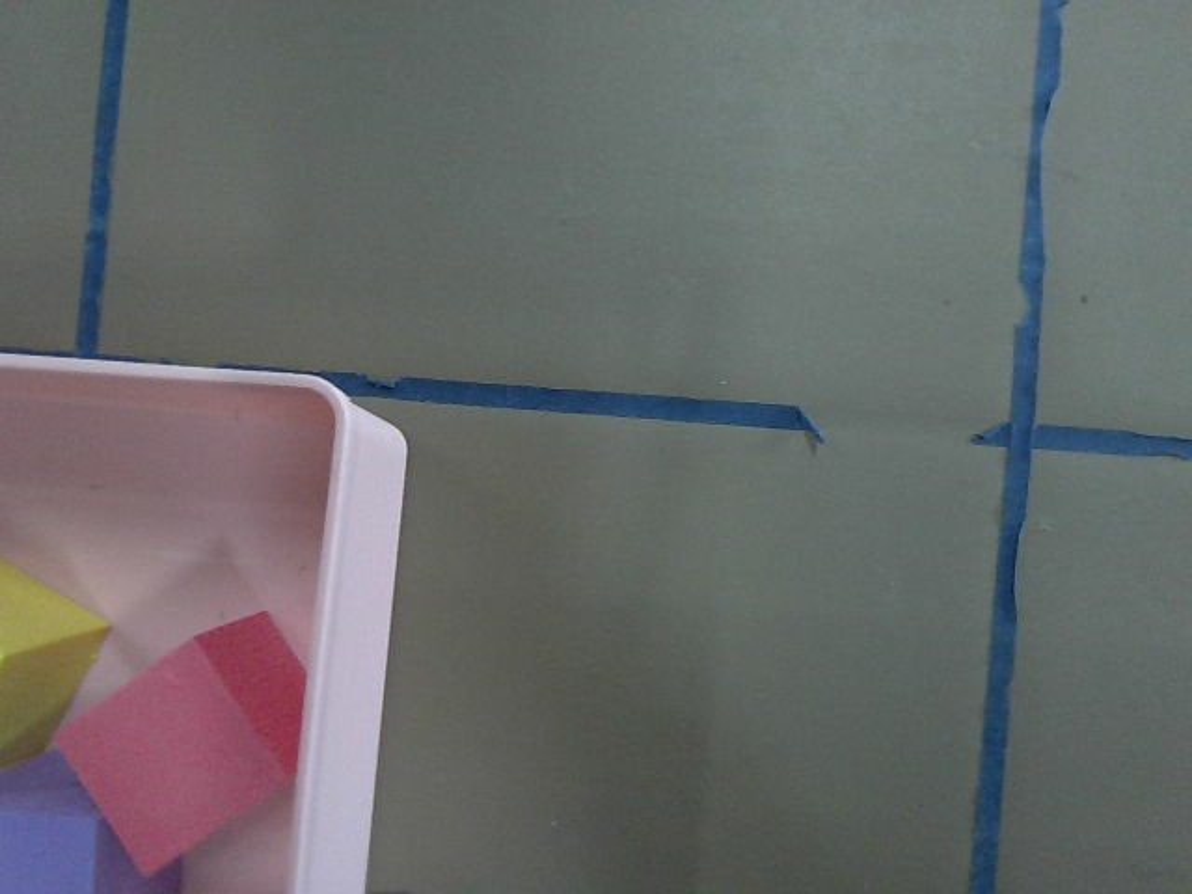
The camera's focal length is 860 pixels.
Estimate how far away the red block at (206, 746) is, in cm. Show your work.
True size ≈ 6.2 cm
Edge pixels: (153, 665), (249, 811)
Apparent size = √((249 - 153)² + (811 - 665)²) = 175 px
Distance = focal length · true size / apparent size = 860 · 6.2 / 175 = 30.5 cm
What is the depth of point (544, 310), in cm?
36.5
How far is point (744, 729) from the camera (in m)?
0.356
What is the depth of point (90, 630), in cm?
35.2
